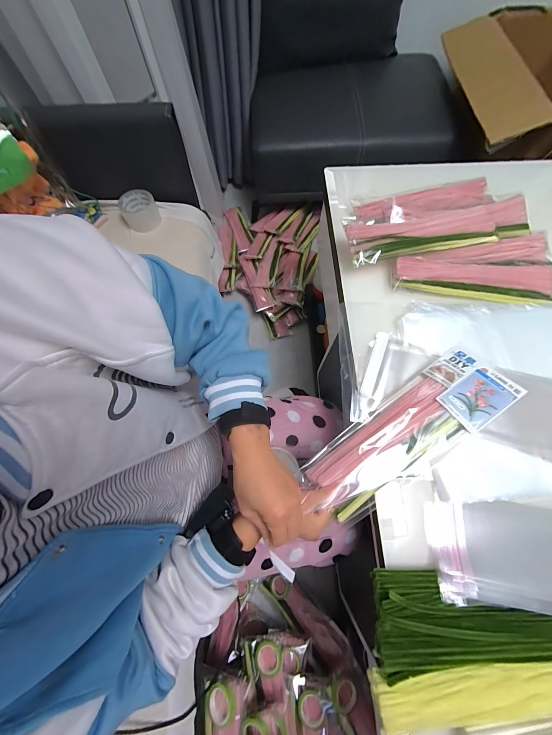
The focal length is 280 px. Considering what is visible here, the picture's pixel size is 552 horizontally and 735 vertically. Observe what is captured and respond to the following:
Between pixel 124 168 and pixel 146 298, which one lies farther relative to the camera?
pixel 124 168

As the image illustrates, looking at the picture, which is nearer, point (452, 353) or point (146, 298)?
point (146, 298)

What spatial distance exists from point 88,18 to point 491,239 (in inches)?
43.91

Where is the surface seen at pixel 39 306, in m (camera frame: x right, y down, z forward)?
(-0.165, -0.043, 0.191)

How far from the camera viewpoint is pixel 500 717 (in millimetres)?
322

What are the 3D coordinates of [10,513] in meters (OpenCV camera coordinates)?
(-0.177, 0.097, 0.184)

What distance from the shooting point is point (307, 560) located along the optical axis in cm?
49.9

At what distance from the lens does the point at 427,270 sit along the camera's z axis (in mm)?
527

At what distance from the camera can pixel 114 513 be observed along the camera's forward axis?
0.894ft

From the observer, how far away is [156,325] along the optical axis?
0.277 meters

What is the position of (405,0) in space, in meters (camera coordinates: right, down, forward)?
(0.480, -1.366, 1.016)

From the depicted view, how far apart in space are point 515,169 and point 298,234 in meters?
0.705

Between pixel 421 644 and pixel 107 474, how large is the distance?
41.9 centimetres

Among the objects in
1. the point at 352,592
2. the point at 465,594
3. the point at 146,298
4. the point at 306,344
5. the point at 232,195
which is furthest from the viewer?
the point at 232,195

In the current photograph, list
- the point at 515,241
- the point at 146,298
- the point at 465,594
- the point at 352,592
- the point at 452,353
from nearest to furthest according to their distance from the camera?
1. the point at 146,298
2. the point at 465,594
3. the point at 452,353
4. the point at 515,241
5. the point at 352,592

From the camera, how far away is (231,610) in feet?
2.612

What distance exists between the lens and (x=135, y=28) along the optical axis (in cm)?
63.9

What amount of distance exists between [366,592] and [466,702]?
429 mm

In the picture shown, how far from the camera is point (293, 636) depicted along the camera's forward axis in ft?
2.323

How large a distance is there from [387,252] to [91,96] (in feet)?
2.693

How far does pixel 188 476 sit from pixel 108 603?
180 millimetres

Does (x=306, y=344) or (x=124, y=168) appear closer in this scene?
(x=124, y=168)

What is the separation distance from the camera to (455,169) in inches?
26.74
